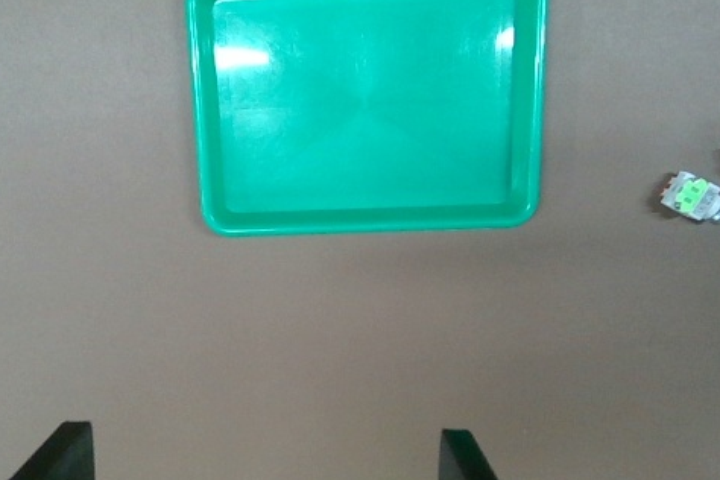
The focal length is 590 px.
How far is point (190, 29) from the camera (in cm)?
55.8
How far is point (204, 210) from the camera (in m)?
0.600
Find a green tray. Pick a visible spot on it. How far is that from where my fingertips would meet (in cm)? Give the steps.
Where the fingertips would meet: at (267, 463), depth ≈ 16.4 cm
Green tray: at (369, 96), depth ≈ 59.0 cm
Ahead = object depth - fingertip depth = 59.0 - 16.4 = 42.6 cm
Right of the fingertips ≈ 7.6 cm
Down from the fingertips ≈ -20.7 cm
Straight-line distance = sqrt(ahead^2 + right^2 + down^2) = sqrt(42.6^2 + 7.6^2 + (-20.7)^2) = 48.0 cm
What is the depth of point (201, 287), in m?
0.641
